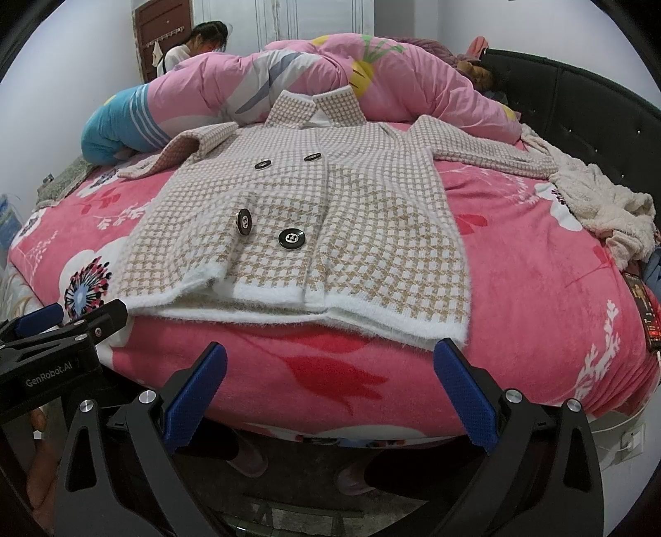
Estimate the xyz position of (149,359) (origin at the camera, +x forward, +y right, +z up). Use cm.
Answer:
(21.2, -19.0, -9.3)

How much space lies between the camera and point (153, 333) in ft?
0.678

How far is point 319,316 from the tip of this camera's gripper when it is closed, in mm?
67

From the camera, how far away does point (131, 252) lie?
23.6 cm

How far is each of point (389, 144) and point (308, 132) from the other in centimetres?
18.1

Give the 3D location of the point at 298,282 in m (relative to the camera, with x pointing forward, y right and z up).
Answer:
(0.210, -0.024, -0.008)

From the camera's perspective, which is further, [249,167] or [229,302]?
[249,167]

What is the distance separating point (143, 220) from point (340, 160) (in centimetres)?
30.1

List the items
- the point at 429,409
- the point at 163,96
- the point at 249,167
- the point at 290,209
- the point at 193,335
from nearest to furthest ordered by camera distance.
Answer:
the point at 429,409 → the point at 193,335 → the point at 290,209 → the point at 249,167 → the point at 163,96

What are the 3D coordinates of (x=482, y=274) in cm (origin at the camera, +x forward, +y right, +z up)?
(22.7, 15.9, -0.2)

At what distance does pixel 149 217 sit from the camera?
0.911 ft

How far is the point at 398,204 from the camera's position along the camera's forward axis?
26.5 centimetres

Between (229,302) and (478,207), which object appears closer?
(229,302)

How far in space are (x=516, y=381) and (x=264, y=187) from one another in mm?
334

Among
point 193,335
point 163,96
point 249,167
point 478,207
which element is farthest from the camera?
point 163,96

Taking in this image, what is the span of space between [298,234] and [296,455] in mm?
570

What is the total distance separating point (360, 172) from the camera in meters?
0.318

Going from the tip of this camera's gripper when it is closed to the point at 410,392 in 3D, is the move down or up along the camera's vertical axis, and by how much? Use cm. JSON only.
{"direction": "down", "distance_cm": 5.4}

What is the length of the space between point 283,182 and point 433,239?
18.3cm

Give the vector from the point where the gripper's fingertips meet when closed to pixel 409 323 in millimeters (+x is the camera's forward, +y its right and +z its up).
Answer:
(56, 62, -3)

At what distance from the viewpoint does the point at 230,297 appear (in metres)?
0.201

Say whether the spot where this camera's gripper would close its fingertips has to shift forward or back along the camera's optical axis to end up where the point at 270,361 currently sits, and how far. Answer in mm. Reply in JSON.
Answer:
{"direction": "forward", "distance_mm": 62}

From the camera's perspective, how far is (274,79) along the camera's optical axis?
1.767 ft

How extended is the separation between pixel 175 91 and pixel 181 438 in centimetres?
79.4

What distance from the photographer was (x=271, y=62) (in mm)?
513

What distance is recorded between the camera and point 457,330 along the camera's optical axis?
0.558ft
